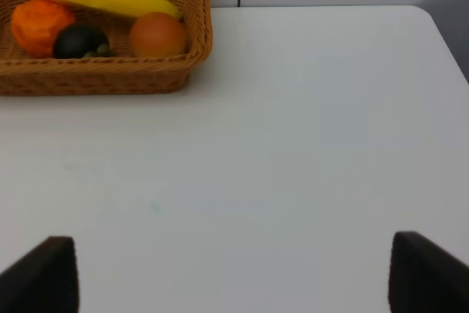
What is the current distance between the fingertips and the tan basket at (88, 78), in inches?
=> That's about 16.4 in.
